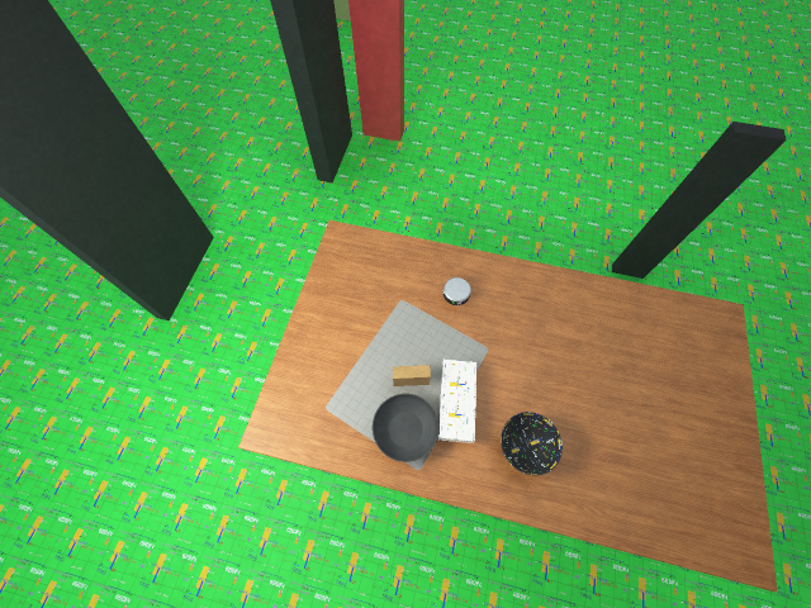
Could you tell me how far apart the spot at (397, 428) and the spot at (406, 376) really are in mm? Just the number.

145

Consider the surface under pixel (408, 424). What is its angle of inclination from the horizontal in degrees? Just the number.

0

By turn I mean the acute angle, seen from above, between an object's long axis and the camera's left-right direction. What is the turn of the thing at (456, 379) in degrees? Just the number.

84

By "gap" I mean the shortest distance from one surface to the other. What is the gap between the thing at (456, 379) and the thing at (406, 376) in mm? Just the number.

34

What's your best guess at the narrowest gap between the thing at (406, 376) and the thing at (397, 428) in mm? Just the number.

32

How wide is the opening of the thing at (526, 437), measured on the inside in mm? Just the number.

150

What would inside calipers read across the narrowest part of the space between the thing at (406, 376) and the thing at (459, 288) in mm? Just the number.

232

